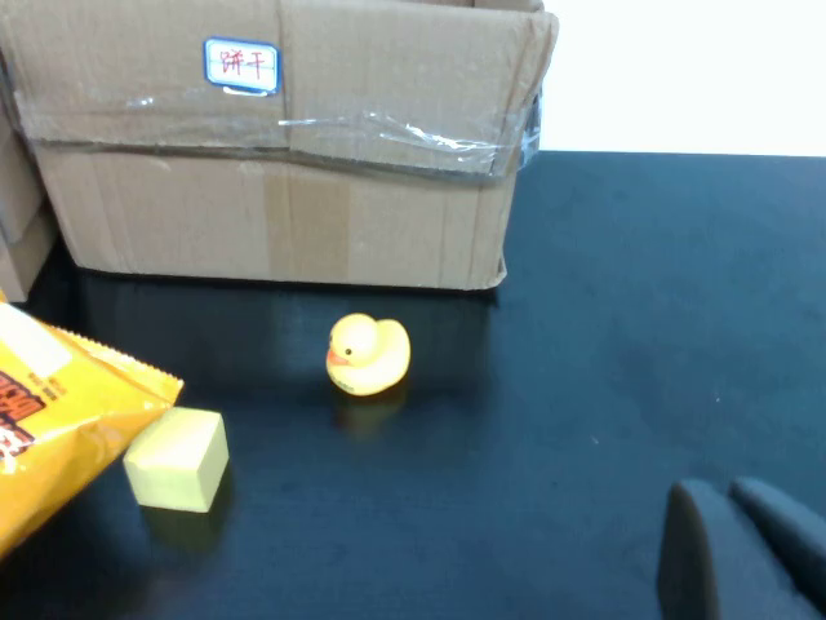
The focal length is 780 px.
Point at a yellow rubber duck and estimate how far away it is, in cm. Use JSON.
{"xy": [368, 355], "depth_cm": 43.1}
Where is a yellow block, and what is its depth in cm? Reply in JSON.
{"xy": [176, 461], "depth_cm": 36.2}
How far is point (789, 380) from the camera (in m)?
0.48
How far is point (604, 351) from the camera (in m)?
0.48
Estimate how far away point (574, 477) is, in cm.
41.2
